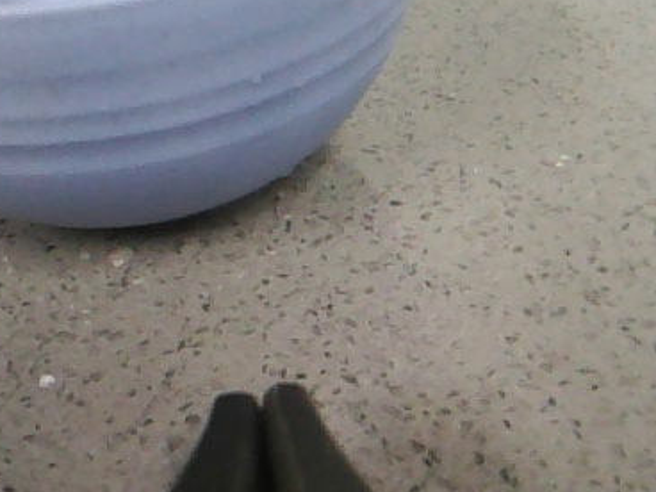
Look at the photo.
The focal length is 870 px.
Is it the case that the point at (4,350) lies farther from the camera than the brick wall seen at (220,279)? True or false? brick wall not found
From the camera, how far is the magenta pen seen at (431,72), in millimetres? no magenta pen in view
How far is the point at (653,268) away from the light-blue bowl seen at (100,4), in millimetres? 124 mm
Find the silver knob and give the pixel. not found
Could you tell me how far apart the point at (565,143) and the point at (507,264) really are, in millimetres? 50 mm
